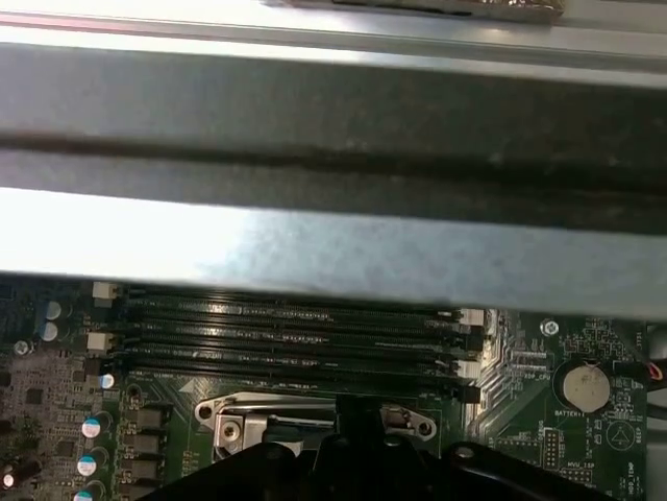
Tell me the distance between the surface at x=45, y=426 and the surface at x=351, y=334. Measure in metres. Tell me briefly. ~0.14 m
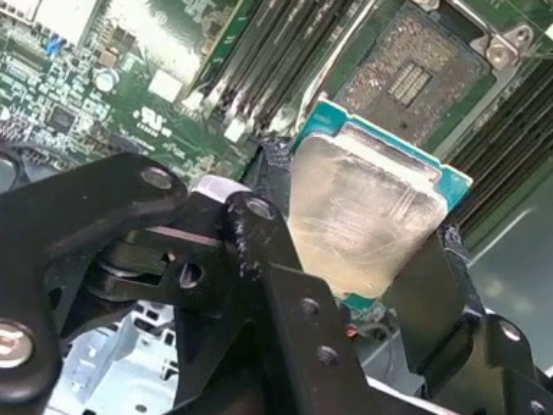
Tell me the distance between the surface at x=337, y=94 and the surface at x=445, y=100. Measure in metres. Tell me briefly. ~0.05 m
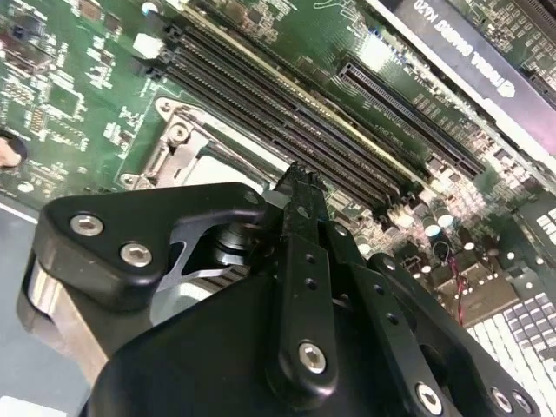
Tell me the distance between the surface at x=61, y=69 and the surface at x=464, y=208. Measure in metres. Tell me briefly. ~0.22 m
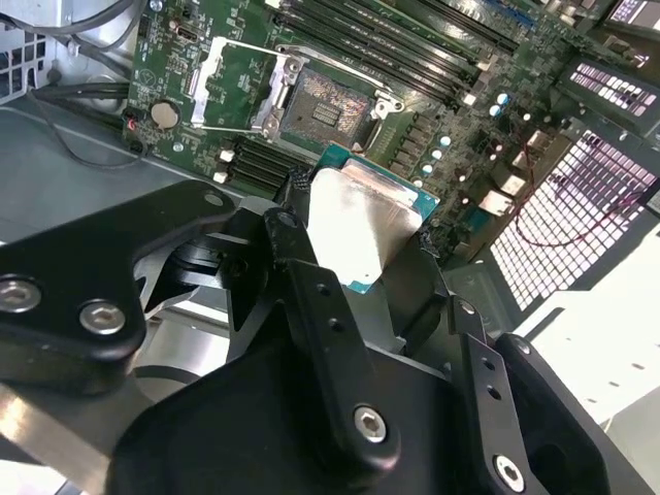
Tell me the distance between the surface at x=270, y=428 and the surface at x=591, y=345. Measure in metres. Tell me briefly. ~0.54 m
